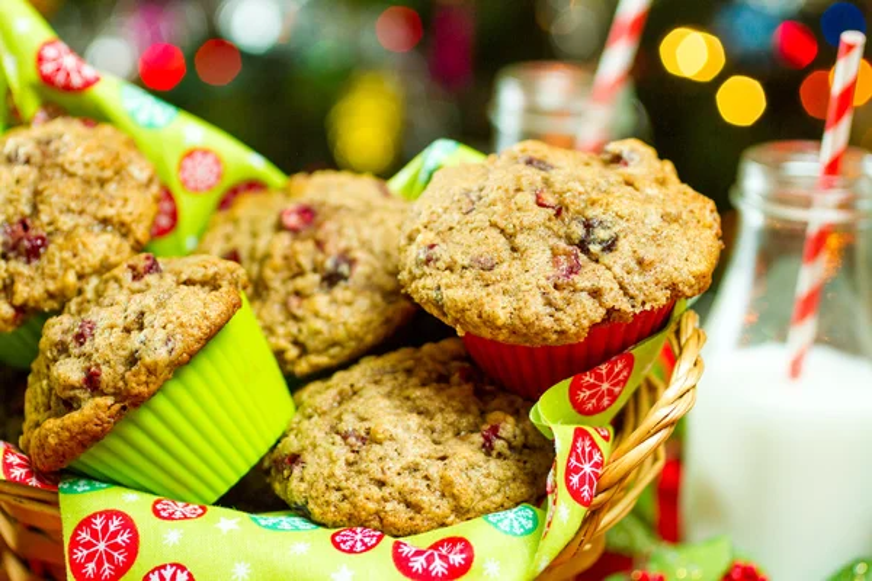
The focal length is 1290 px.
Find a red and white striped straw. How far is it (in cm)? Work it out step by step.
Location: (823, 202)
Endpoints: (794, 376), (855, 31)
Span in the image = sqrt((855 - 794)**2 + (376 - 31)**2) = 350 px
Physical span ~ 9.9 cm
Distance from the camera = focal length * physical span / span in the image = 1290 * 9.9 / 350 = 36.5 cm
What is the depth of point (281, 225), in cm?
36.7
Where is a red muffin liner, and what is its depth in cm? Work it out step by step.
Location: (560, 358)
Endpoints: (486, 371), (667, 318)
Span in the image = sqrt((667 - 486)**2 + (371 - 318)**2) = 189 px
Physical span ~ 4.8 cm
Distance from the camera = focal length * physical span / span in the image = 1290 * 4.8 / 189 = 32.8 cm
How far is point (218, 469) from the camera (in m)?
0.33
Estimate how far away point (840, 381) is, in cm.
37.6
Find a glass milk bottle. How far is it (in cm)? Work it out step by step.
Location: (557, 106)
Endpoints: (491, 100), (647, 118)
Span in the image = sqrt((647 - 491)**2 + (118 - 100)**2) = 157 px
Physical span ~ 6.0 cm
Distance from the camera = focal length * physical span / span in the image = 1290 * 6.0 / 157 = 49.3 cm
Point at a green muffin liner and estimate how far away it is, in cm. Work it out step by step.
Location: (201, 420)
Endpoints: (122, 484), (273, 362)
Span in the image = sqrt((273 - 122)**2 + (484 - 362)**2) = 194 px
Physical span ~ 4.9 cm
Distance from the camera = focal length * physical span / span in the image = 1290 * 4.9 / 194 = 32.6 cm
